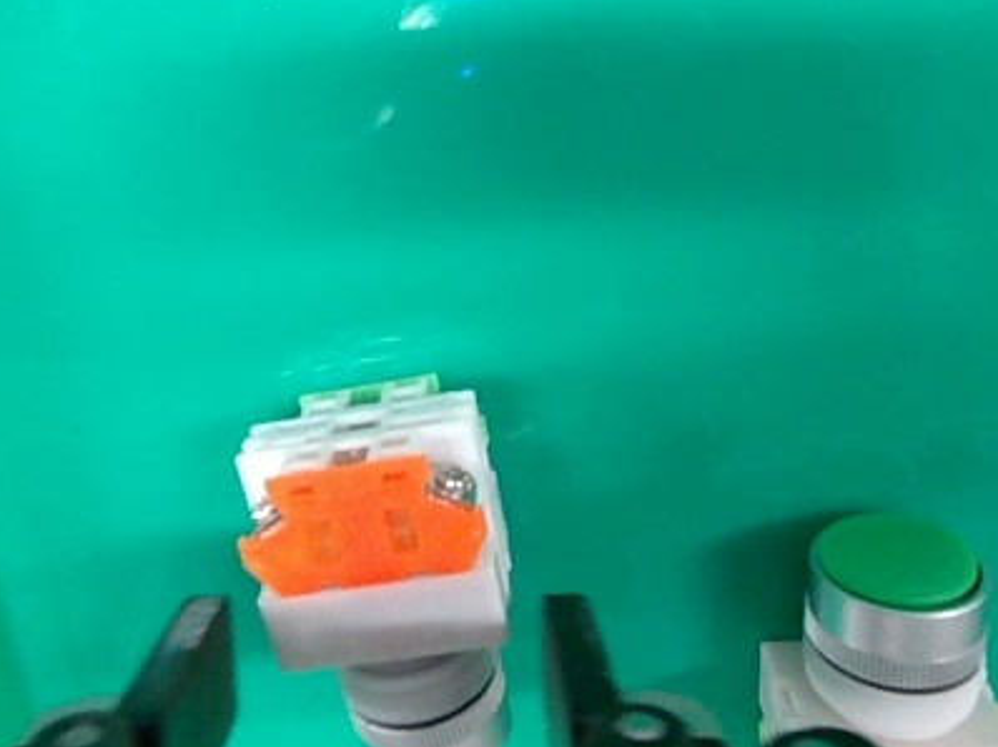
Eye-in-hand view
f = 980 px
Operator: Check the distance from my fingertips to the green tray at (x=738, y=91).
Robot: 4.4 in.
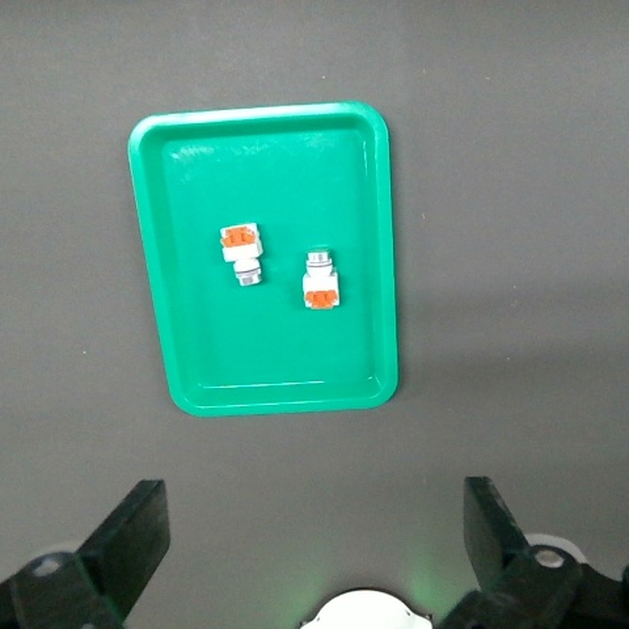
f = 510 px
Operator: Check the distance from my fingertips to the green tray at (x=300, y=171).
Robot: 17.4 in.
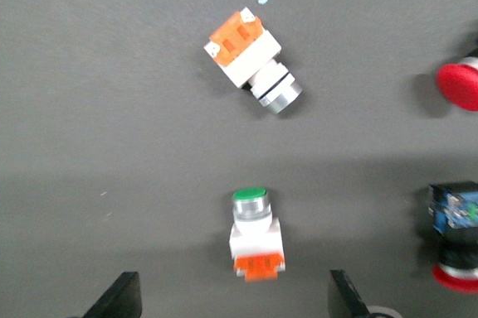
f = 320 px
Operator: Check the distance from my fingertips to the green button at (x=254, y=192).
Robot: 3.4 in.
